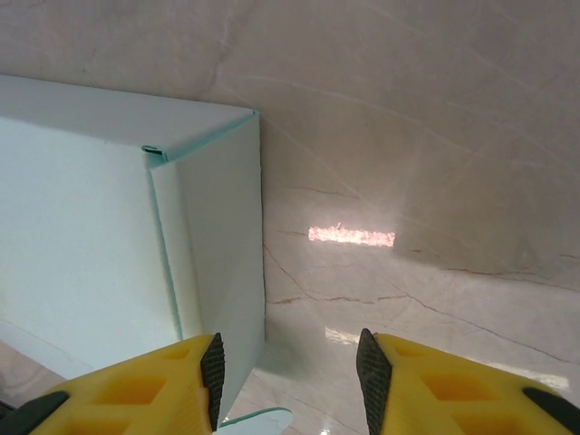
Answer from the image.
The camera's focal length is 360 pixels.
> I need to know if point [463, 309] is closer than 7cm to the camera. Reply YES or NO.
NO
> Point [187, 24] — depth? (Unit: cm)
It's 10.2cm away.
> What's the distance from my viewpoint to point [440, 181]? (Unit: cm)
Estimated at 9.2cm.
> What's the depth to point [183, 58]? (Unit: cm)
Point [183, 58] sits about 10.7cm away.
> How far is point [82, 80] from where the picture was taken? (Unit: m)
Maybe 0.129m.
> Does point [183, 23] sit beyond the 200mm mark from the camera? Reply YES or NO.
NO
